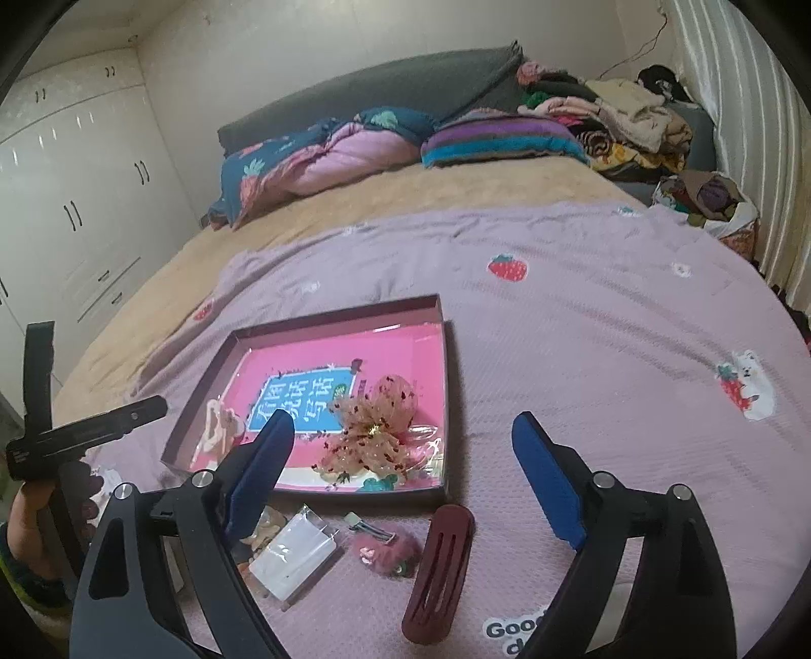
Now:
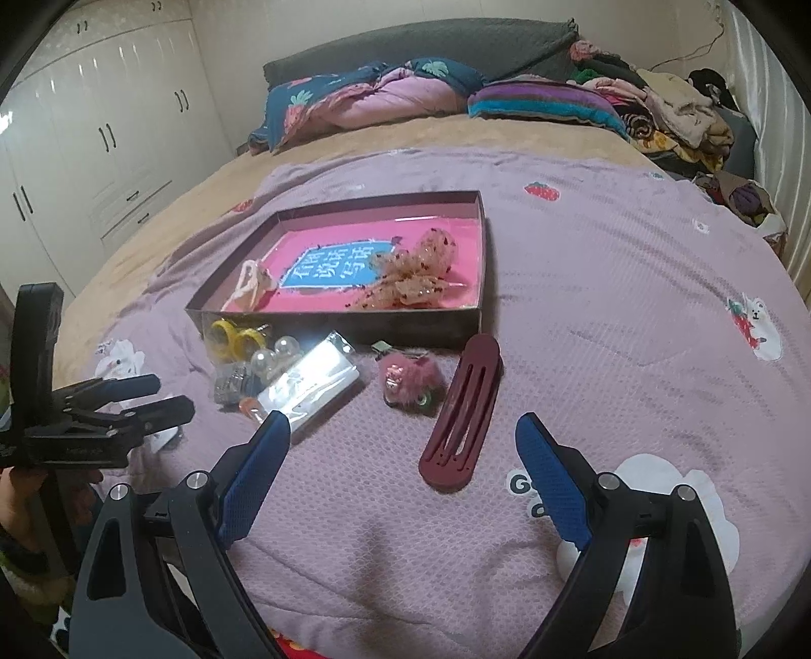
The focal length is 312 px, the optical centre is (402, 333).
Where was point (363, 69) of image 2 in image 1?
[313, 129]
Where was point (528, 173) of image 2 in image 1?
[490, 243]
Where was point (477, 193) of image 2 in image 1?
[436, 296]
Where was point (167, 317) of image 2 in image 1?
[146, 452]
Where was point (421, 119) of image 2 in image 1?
[376, 177]
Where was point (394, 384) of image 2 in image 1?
[369, 562]
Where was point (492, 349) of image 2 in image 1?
[461, 517]
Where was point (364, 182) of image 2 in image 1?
[319, 278]
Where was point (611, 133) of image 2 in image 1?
[570, 160]
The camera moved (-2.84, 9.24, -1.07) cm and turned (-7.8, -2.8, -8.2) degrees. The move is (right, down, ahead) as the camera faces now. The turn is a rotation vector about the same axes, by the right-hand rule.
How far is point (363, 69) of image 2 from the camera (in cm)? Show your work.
Same point in image 1: (313, 129)
Lens distortion: too large to triangulate
Estimated depth: about 101.9 cm
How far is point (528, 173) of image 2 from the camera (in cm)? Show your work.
Same point in image 1: (490, 243)
Lens distortion: too large to triangulate
Estimated depth: about 45.8 cm
